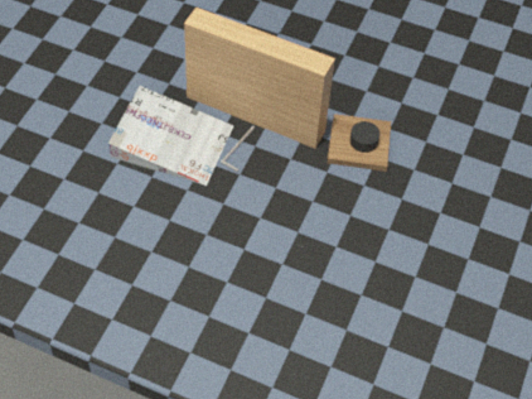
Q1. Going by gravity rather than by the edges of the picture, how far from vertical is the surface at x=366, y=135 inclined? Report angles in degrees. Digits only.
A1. 90

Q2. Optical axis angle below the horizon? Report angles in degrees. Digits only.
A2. 55

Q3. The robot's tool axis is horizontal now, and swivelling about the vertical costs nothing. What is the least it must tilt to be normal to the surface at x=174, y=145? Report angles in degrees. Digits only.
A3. 78

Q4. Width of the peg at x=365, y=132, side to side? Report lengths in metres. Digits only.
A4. 0.03

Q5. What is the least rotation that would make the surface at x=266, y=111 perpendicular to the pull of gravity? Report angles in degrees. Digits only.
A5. 90

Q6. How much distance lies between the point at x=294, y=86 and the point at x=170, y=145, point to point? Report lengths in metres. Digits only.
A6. 0.16

